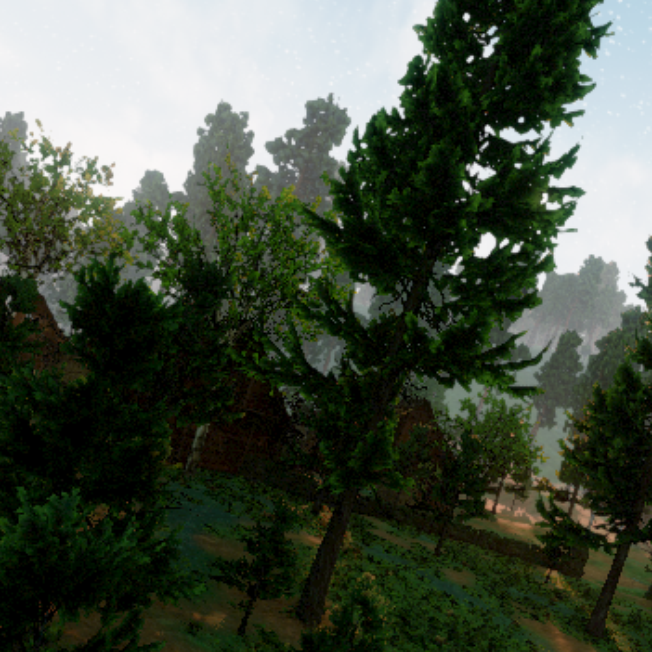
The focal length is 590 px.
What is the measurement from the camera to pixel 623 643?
2203 cm

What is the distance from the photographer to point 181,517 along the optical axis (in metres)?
20.2

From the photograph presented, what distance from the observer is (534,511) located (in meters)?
73.7

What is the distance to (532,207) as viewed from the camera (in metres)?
16.7

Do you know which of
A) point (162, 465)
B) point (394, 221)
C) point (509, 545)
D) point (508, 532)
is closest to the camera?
point (162, 465)

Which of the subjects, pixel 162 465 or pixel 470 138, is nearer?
pixel 162 465

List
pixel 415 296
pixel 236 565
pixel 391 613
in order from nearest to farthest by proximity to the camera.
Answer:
pixel 236 565
pixel 415 296
pixel 391 613

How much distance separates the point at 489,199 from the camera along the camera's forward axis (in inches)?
605

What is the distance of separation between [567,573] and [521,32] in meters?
29.6

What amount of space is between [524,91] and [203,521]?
1675 centimetres

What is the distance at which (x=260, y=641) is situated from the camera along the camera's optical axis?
1440cm

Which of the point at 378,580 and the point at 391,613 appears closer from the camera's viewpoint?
the point at 391,613

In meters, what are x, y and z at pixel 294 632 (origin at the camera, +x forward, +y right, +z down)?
(15.75, -0.89, 8.70)

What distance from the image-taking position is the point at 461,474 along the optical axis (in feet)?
89.0

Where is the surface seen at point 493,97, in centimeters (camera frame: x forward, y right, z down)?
(1706, 452, -598)

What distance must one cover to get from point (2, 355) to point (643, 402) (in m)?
23.8

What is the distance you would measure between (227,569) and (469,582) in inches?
472

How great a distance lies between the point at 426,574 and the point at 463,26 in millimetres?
19534

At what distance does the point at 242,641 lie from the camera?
45.9 feet

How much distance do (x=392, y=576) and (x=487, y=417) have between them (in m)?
23.6

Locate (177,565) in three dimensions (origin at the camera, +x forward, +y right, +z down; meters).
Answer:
(16.80, -4.39, 7.11)

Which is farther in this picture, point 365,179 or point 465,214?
point 365,179

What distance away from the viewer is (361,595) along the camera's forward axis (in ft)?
27.9
